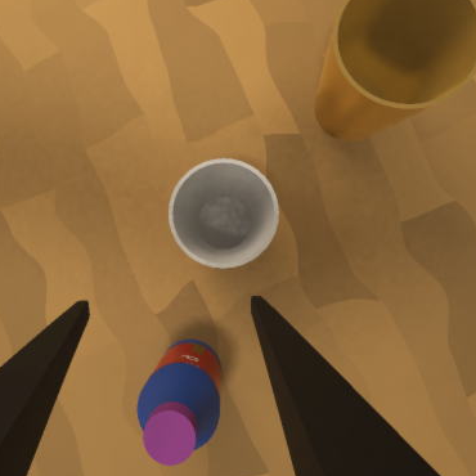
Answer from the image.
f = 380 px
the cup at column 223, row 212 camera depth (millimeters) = 344
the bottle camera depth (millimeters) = 231
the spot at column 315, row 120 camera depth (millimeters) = 347
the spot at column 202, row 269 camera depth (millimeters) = 346
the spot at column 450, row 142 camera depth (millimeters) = 337
